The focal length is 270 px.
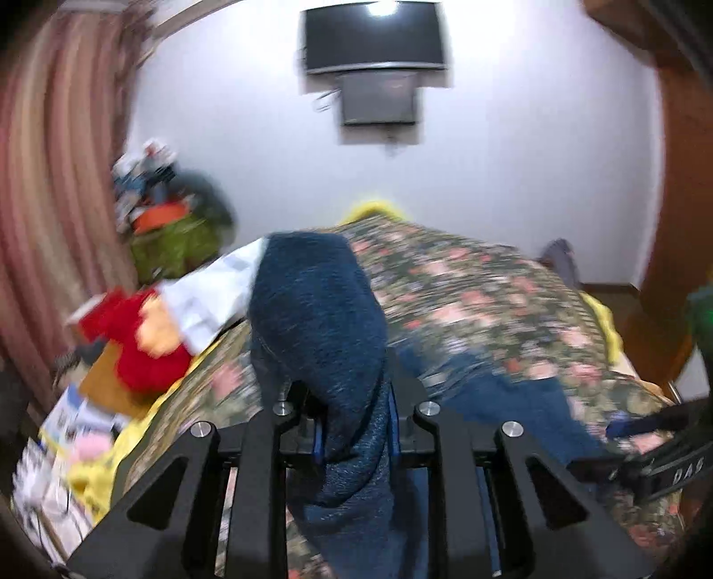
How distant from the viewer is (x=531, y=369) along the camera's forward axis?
30.6cm

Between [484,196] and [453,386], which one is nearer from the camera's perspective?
[453,386]

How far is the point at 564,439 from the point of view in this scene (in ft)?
0.654

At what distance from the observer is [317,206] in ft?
4.928

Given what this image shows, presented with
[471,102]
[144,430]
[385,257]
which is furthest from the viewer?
[471,102]

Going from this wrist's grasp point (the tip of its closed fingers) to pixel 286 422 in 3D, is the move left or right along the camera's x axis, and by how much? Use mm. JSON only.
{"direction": "left", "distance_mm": 20}

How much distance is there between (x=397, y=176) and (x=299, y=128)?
1.975 feet

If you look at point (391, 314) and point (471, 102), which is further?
point (471, 102)

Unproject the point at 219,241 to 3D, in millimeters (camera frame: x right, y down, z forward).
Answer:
(-920, -303, 1642)

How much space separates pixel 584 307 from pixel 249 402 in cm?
64.7

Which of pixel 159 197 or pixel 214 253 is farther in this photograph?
pixel 214 253

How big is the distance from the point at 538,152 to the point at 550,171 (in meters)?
0.140

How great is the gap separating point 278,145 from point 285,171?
163mm

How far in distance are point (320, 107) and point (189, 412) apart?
1.468 meters

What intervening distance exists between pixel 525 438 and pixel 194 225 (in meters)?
1.707

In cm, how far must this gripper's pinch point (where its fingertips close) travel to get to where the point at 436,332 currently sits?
27.4

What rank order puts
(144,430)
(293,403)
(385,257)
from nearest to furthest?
(293,403), (144,430), (385,257)

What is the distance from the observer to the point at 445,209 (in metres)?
1.422

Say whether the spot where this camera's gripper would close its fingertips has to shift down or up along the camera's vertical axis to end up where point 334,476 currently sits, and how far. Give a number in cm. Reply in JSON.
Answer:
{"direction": "down", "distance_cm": 2.4}

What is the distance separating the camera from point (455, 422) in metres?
0.067

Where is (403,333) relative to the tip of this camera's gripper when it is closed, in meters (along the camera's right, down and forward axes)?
(0.068, 0.034, 0.265)

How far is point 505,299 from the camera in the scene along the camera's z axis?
460 millimetres

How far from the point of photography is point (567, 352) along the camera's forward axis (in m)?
0.310

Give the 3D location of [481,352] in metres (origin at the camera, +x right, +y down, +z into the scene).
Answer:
(0.165, 0.087, 0.332)

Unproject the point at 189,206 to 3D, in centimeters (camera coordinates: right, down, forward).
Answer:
(-96.3, -46.0, 130.8)

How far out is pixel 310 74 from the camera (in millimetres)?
1107

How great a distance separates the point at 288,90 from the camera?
3.899 feet
